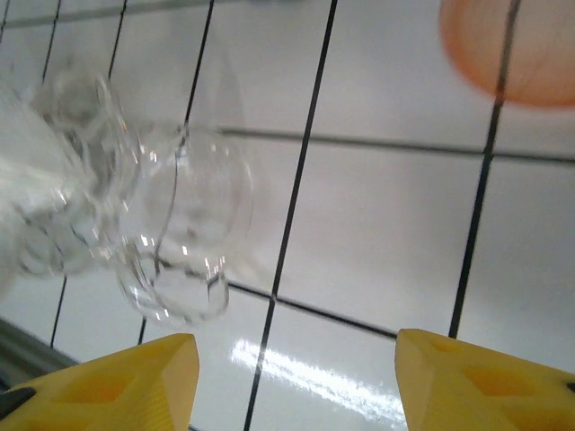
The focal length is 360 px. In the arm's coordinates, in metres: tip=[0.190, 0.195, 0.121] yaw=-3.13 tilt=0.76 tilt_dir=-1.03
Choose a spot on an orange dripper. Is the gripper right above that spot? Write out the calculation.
Orange dripper: pixel (508, 49)
Where the gripper would land: (381, 314)
Gap right in the image ≈ 0.070 m
Gap up in the image ≈ 0.128 m
Image right, in the arm's axes = (cos(yaw), sin(yaw)) = (cos(-3.13), sin(-3.13)) = (-1.000, -0.012)
Image up, in the arm's axes = (-sin(yaw), cos(yaw)) = (0.012, -1.000)
Move = gap right × image right + gap up × image up = 0.070 × (-1.000, -0.012) + 0.128 × (0.012, -1.000) = (-0.068, -0.129) m
New position = tip + move = (0.190, 0.195) + (-0.068, -0.129) = (0.122, 0.066) m
Distance to move = √((-0.068)² + (-0.129)²) = 0.146 m
Lined up (within 0.02 m)? 0.146 ≥ 0.02, so no
